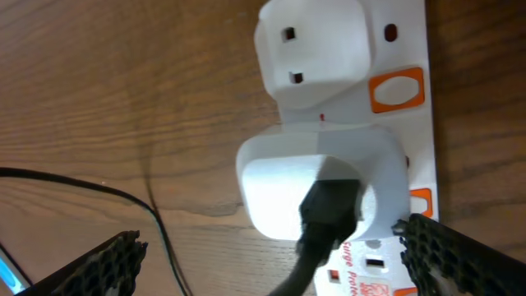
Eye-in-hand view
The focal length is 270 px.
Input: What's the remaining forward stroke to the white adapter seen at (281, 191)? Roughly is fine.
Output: About 0.02 metres.
